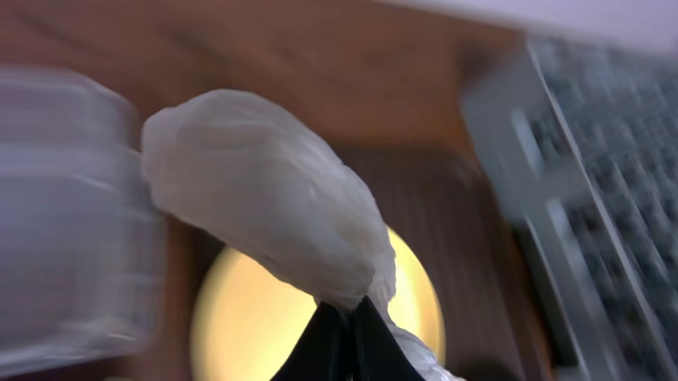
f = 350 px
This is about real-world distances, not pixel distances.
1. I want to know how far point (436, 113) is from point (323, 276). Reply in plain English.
The actual distance between point (436, 113) and point (323, 276) is close to 35.8 cm.
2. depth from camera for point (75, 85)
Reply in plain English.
Point (75, 85) sits 27.3 cm from the camera.
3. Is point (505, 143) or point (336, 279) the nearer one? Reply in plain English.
Checking point (505, 143) against point (336, 279), the one with less depth is point (336, 279).
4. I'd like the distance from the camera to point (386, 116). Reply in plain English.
The distance from the camera to point (386, 116) is 37.9 cm.
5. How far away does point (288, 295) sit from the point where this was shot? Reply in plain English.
Point (288, 295) sits 27.1 cm from the camera.
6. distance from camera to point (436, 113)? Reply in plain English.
Point (436, 113) appears at a camera distance of 40.8 cm.
